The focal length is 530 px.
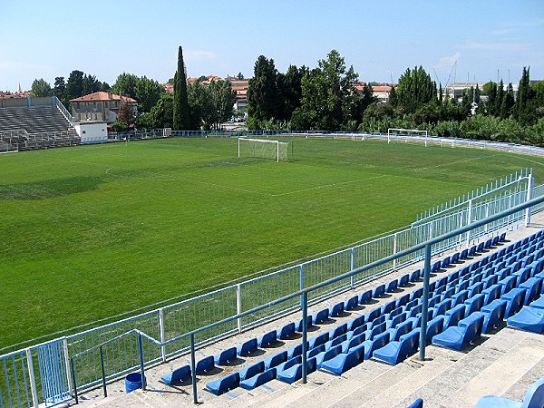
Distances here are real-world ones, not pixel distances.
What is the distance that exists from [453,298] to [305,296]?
415cm

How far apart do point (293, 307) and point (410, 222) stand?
37.5ft

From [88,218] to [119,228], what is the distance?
325 cm

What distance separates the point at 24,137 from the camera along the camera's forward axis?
64.0 m

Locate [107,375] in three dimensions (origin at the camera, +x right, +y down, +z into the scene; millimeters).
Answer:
(-3428, 3579, 10953)

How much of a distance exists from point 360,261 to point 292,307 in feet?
14.1

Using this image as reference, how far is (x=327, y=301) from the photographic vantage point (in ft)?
48.2

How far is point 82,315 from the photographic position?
14.1m

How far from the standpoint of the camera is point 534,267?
35.2ft

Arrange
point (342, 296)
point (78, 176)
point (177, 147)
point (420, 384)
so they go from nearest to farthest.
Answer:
1. point (420, 384)
2. point (342, 296)
3. point (78, 176)
4. point (177, 147)

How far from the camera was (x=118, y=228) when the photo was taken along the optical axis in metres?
23.7

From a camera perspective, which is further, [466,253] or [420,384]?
[466,253]

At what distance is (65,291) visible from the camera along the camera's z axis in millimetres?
16000

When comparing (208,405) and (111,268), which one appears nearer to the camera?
(208,405)

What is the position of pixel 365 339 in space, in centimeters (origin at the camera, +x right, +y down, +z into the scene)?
(168, 242, 939)

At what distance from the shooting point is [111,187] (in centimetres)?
3488

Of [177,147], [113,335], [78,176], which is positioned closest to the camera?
[113,335]

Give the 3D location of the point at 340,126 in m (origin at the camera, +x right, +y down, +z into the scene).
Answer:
(10.25, -11.60, 78.69)

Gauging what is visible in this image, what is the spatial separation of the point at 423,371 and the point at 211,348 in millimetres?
6622

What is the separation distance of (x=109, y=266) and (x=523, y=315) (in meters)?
14.5

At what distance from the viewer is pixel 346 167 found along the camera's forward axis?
141ft

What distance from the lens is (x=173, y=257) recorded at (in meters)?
19.1

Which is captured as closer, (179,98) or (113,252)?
(113,252)
